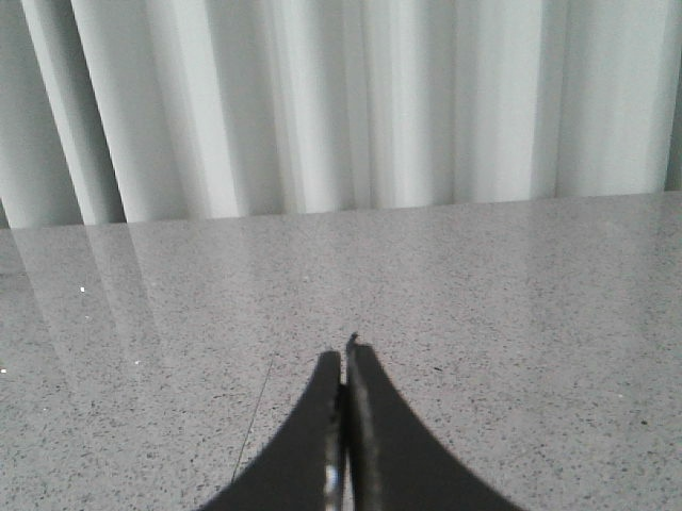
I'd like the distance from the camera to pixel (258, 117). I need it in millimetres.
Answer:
705 mm, roughly.
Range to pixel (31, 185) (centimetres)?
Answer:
Looks like 76.1 cm.
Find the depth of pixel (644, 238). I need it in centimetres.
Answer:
55.1 cm from the camera.
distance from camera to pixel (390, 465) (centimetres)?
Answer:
About 7.0 cm.
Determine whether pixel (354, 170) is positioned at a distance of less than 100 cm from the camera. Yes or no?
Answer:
yes
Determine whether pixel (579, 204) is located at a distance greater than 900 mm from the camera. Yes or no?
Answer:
no
